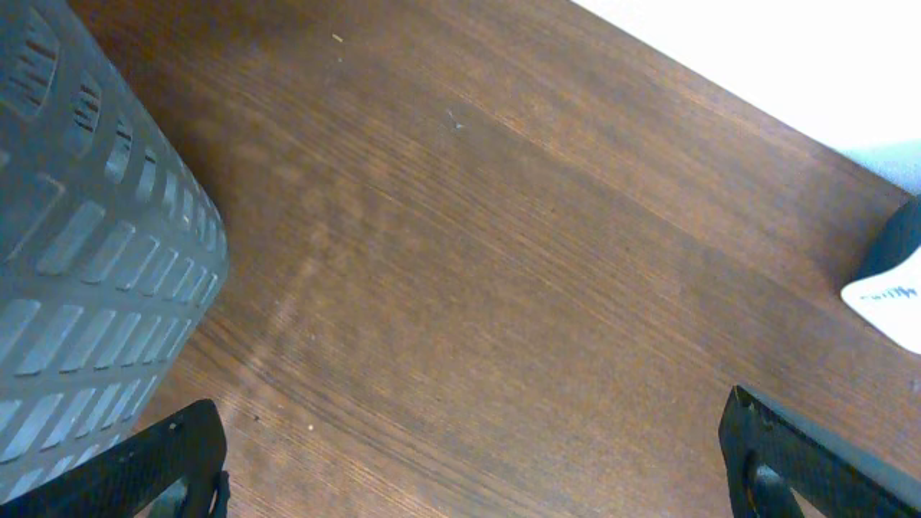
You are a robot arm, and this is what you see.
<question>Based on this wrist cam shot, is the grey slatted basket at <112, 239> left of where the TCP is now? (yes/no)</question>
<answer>Yes.</answer>
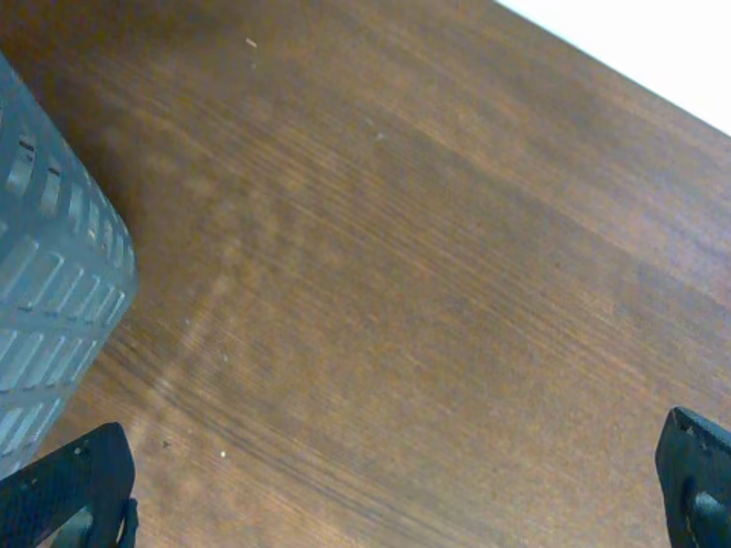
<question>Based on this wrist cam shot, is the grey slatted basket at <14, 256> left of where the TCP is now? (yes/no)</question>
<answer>Yes.</answer>
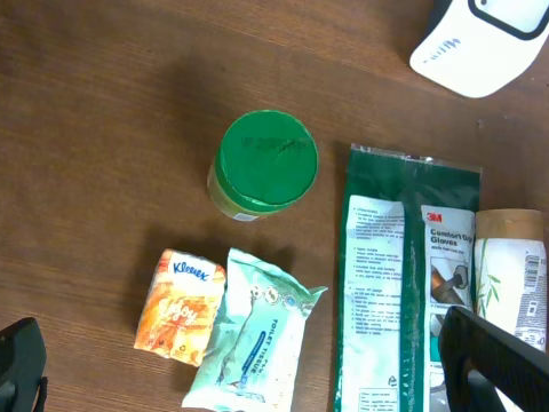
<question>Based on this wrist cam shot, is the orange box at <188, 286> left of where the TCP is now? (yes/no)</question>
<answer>Yes.</answer>
